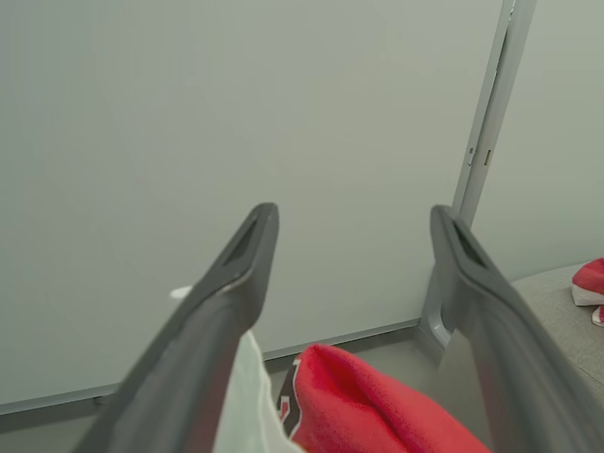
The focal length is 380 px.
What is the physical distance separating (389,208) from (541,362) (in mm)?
669

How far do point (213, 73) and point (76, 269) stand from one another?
1.063ft

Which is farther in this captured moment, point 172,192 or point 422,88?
point 422,88

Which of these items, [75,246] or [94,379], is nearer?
[75,246]

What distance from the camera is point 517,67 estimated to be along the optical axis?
0.678 meters

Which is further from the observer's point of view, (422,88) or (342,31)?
(422,88)

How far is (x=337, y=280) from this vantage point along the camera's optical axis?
74.4 centimetres

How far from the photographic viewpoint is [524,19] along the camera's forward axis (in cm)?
63.3

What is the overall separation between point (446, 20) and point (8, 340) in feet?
2.642

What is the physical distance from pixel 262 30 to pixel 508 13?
0.463m

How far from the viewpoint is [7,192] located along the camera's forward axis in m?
0.481

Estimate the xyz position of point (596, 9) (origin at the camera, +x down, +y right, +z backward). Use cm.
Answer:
(-44.3, 60.2, -67.5)

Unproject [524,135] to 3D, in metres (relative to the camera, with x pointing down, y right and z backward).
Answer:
(-0.194, 0.479, -0.759)

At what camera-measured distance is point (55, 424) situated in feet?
2.191

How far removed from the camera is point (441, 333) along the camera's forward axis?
837 millimetres

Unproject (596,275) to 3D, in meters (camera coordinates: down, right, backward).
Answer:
(0.068, 0.397, -0.476)

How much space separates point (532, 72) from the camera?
69.6 cm

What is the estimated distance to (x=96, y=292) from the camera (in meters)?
0.579

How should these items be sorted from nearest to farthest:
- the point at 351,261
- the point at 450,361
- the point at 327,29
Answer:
the point at 327,29
the point at 450,361
the point at 351,261

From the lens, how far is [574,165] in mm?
859

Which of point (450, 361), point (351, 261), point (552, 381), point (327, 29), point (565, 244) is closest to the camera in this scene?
point (552, 381)

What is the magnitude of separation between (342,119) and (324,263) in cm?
26.7

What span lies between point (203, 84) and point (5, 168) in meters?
0.249
